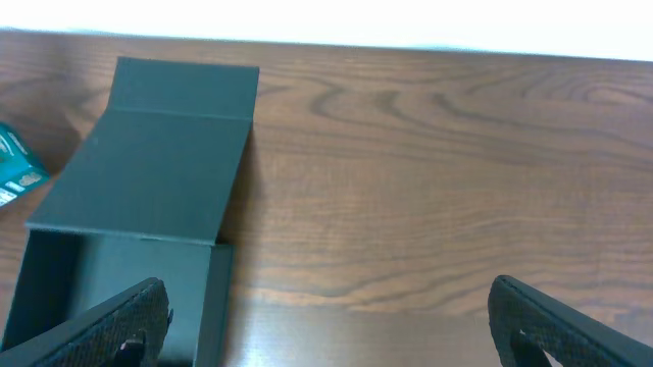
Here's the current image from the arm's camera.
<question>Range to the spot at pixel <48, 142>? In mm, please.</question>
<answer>I'd estimate 440 millimeters.</answer>
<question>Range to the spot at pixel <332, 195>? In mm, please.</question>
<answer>I'd estimate 426 millimeters.</answer>
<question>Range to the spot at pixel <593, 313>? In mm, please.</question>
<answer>I'd estimate 399 millimeters.</answer>
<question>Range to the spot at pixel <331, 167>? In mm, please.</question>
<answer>I'd estimate 433 millimeters.</answer>
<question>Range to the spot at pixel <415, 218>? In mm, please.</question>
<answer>I'd estimate 420 millimeters.</answer>
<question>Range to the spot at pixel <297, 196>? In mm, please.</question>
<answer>I'd estimate 426 millimeters.</answer>
